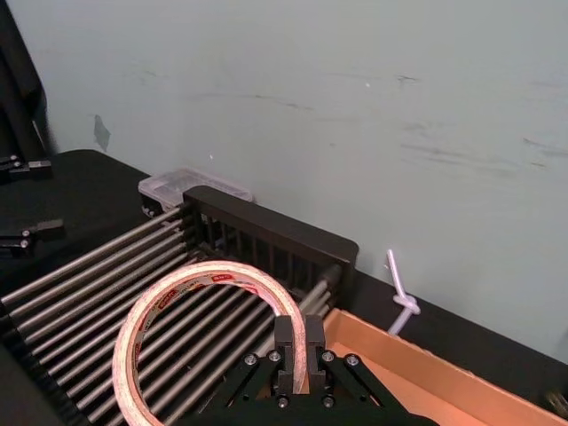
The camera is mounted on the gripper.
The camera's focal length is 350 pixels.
| greater camera distance (the surface at (368, 282), the surface at (345, 70)) | The surface at (368, 282). |
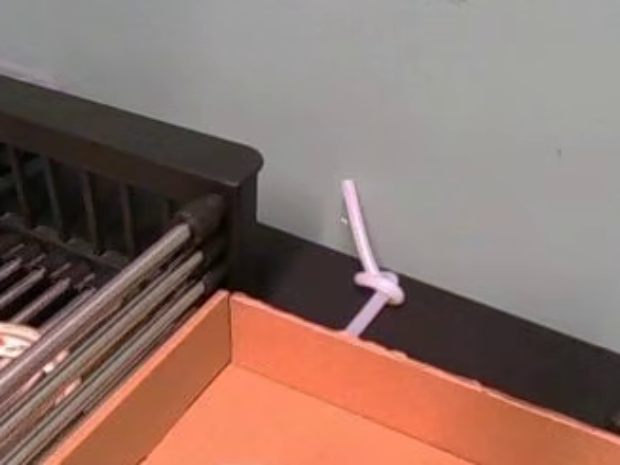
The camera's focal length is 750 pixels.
| greater camera distance (the surface at (224, 63), the surface at (378, 456)) | The surface at (224, 63). |
